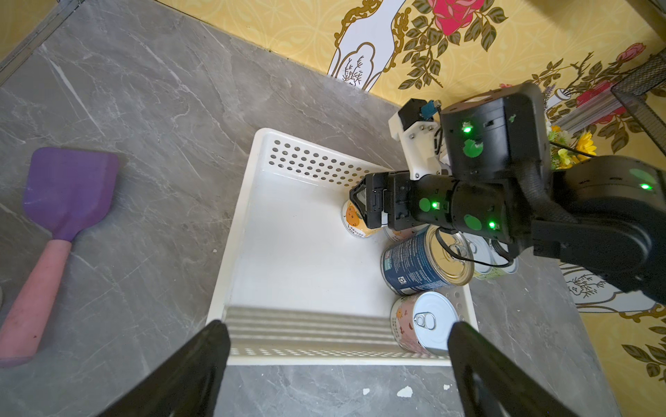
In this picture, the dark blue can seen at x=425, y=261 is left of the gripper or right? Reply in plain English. The dark blue can seen at x=425, y=261 lies to the gripper's right.
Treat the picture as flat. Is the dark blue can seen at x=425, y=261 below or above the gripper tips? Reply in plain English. The dark blue can seen at x=425, y=261 appears above the gripper tips in the picture.
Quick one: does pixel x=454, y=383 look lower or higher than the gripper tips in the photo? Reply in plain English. In the photo, pixel x=454, y=383 appears lower than the gripper tips.
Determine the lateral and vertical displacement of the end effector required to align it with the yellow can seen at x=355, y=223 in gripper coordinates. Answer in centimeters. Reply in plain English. To center the yellow can seen at x=355, y=223 on the tool axis, the gripper moves 3.4 centimeters right and 11.6 centimeters down.
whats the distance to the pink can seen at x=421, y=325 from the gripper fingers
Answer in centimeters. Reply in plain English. The pink can seen at x=421, y=325 lies roughly 26.9 centimeters from the fingertips.
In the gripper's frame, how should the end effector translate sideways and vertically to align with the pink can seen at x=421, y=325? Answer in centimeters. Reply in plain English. The in-plane displacement from the gripper axis to the pink can seen at x=421, y=325 amounts to 11.8 centimeters right and 19.2 centimeters down.
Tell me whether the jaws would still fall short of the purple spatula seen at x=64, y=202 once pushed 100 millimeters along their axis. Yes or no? Yes
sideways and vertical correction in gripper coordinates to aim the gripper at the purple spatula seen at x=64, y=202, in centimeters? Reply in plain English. To center the purple spatula seen at x=64, y=202 on the tool axis, the gripper moves 30.2 centimeters left and 2.9 centimeters down.
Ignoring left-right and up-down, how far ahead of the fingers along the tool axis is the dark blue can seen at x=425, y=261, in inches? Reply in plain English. In the gripper's forward direction, the gap from the tips to the dark blue can seen at x=425, y=261 measures 7.2 inches.
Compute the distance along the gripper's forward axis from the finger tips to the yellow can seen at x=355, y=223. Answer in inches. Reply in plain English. The gripper's remaining advance to be level with the yellow can seen at x=355, y=223 is 10.6 inches.
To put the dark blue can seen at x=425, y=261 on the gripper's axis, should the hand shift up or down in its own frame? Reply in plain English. In gripper coordinates, the vertical direction toward the dark blue can seen at x=425, y=261 is down.
